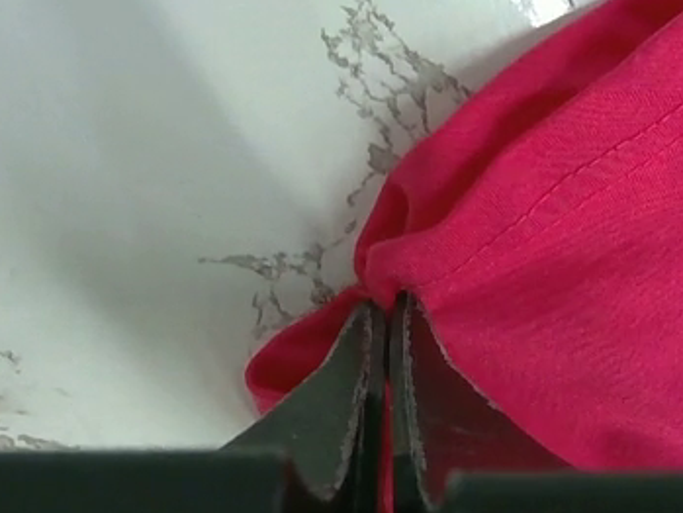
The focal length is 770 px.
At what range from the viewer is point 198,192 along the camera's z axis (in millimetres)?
138

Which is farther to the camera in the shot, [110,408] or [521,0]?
[110,408]

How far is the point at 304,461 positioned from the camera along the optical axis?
0.246 ft

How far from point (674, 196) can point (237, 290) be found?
0.276ft

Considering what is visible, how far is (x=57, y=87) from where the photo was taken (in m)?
0.127

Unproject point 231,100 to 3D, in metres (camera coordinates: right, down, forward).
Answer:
(-0.019, -0.027, 0.131)

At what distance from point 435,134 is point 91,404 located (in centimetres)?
8.5

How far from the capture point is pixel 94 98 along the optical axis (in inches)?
5.05

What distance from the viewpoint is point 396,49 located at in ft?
0.427

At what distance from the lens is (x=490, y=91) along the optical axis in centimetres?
13.2

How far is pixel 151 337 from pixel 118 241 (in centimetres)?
2.1

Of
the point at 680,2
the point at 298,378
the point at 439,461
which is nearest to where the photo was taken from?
the point at 439,461

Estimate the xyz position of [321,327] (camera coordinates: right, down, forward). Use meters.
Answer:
(-0.004, 0.014, 0.149)

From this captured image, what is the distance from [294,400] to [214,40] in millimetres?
63

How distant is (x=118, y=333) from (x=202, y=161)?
38 mm

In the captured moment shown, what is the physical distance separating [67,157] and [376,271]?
0.186ft

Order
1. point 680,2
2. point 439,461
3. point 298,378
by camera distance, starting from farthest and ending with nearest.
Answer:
point 298,378, point 680,2, point 439,461

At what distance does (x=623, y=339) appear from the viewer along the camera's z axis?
148mm

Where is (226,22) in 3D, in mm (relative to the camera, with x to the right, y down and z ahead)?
(-19, -38, 125)

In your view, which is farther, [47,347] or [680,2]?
[47,347]

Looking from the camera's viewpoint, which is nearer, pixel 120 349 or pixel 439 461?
pixel 439 461

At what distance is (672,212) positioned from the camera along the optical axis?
141 mm

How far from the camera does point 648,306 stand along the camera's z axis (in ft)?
0.478
